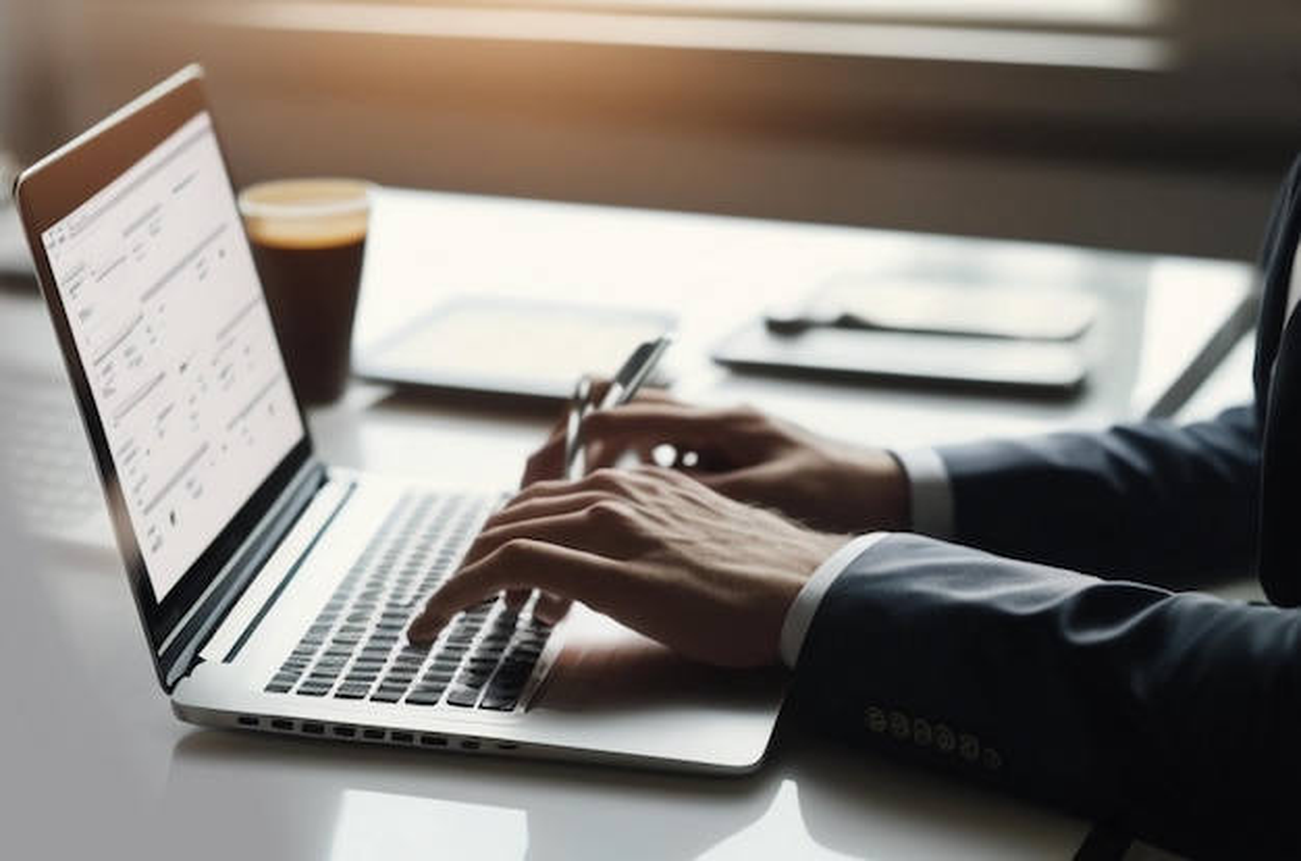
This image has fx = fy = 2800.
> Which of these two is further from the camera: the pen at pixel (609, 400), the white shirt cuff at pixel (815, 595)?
The more distant is the pen.
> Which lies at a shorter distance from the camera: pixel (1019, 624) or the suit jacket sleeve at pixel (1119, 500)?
Pixel (1019, 624).
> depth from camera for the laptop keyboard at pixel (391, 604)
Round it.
Depth: 1.2 m.
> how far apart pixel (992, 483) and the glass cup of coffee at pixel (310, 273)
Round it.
0.4 m or so.
